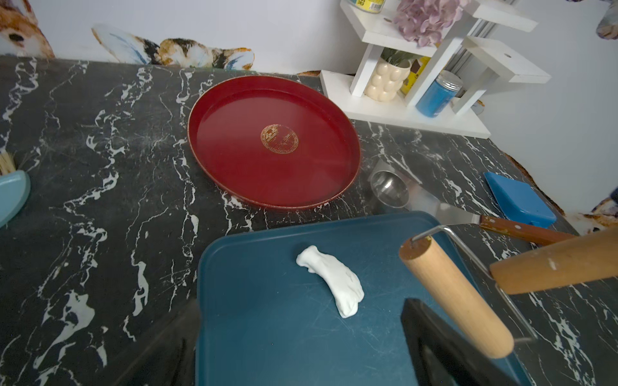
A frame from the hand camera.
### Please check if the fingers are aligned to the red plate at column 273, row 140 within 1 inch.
No.

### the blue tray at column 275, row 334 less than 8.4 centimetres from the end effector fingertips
No.

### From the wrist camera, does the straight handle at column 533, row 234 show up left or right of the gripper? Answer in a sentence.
To center on the straight handle at column 533, row 234, the arm must translate right.

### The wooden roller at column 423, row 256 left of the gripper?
No.

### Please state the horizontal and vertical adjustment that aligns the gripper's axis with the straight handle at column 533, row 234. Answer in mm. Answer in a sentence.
Aligning the claw with the straight handle at column 533, row 234 in the end effector's frame takes 337 millimetres to the right and 109 millimetres down.

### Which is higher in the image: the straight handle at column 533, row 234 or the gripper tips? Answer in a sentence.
The straight handle at column 533, row 234 is higher in the image.

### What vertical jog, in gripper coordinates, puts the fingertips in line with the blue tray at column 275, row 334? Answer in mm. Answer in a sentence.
In the gripper's frame, the vertical correction needed to align with the blue tray at column 275, row 334 is 156 millimetres down.

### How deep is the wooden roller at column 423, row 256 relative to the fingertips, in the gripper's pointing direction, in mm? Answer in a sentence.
The fingertips would draw level with the wooden roller at column 423, row 256 after a forward move of 48 millimetres.

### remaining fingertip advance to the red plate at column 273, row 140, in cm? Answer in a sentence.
Measured along the approach axis, the fingertips are short of the red plate at column 273, row 140 by 33.0 centimetres.

